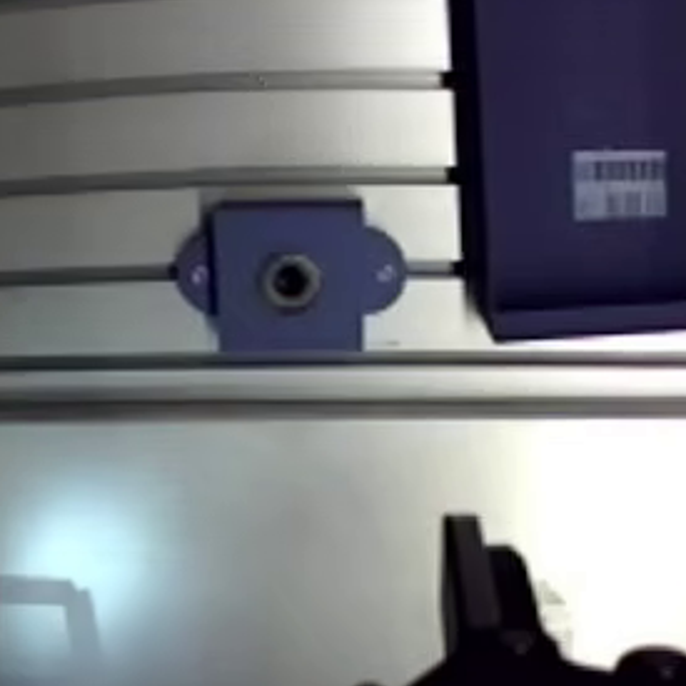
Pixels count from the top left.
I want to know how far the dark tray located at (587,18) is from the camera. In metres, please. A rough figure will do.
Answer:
Roughly 0.44 metres.
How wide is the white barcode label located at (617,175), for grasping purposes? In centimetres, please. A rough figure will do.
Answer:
Somewhere near 4 centimetres.
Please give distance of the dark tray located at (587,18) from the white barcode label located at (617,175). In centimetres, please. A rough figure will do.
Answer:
The distance is about 8 centimetres.
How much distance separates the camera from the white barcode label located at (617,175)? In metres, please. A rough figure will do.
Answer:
0.47 metres, roughly.
